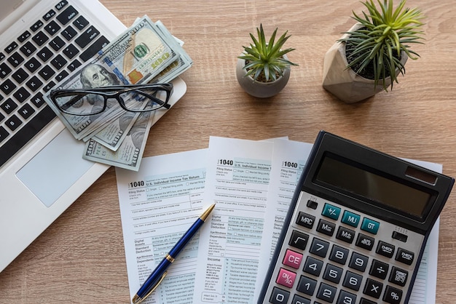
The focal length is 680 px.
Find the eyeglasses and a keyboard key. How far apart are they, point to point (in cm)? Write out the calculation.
Eyeglasses: at (118, 93), depth ~ 76.7 cm
Keyboard key: at (94, 49), depth ~ 78.3 cm
Difference in the image plane ~ 6.1 cm
Depth difference = 78.3 - 76.7 = 1.6 cm
Straight-line distance = sqrt(difference in the image plane**2 + depth difference**2) = sqrt(6.1**2 + 1.6**2) = 6.3 cm
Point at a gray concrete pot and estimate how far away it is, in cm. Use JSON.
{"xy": [259, 85], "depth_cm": 74.6}
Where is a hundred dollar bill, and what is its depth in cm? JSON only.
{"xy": [117, 70], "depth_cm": 78.6}
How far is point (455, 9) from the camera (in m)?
0.808
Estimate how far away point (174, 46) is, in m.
0.787
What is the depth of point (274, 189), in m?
0.793
